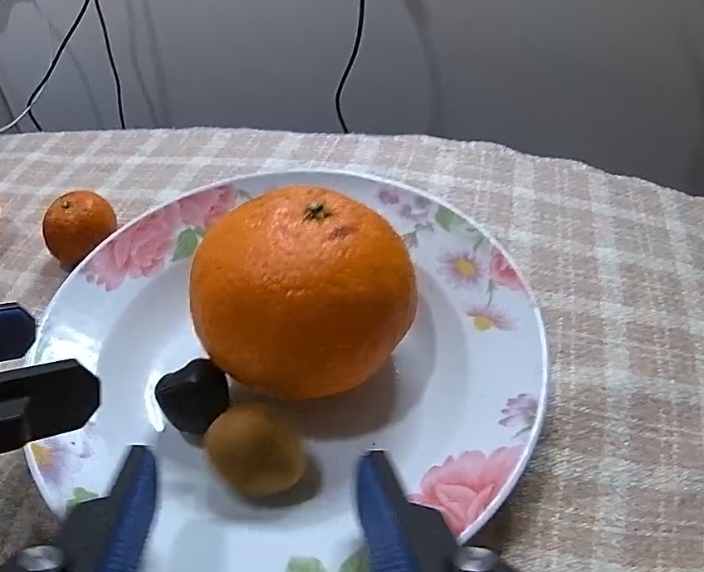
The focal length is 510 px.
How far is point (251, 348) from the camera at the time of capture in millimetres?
142

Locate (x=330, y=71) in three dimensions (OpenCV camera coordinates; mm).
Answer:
(-13, -197, 442)

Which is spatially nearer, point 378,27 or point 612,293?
point 612,293

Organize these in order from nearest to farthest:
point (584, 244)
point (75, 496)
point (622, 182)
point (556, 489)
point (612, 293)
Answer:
1. point (75, 496)
2. point (556, 489)
3. point (612, 293)
4. point (584, 244)
5. point (622, 182)

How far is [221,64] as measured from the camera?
0.459 meters

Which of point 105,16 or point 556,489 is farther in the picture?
point 105,16

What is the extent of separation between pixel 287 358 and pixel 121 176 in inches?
8.57

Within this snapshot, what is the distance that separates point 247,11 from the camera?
1.350 feet

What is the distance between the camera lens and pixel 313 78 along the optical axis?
451mm

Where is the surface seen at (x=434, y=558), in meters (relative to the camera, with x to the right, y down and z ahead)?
(0.015, 0.044, 0.075)

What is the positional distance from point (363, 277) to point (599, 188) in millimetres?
201

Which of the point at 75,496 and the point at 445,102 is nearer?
the point at 75,496

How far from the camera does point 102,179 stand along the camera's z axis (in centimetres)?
29.4

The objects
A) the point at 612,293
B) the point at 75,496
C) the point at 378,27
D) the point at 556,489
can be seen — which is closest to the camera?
the point at 75,496

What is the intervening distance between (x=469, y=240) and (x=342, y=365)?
0.255 feet

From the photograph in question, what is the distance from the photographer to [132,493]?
0.088 metres

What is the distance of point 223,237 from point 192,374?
0.046 meters

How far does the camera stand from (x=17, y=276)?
0.766 ft

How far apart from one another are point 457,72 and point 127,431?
390mm

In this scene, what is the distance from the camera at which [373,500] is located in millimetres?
99

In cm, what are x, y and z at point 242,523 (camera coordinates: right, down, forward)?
(-2.9, 6.8, 13.2)

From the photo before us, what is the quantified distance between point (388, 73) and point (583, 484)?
380 mm

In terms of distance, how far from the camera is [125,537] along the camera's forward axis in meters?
0.077
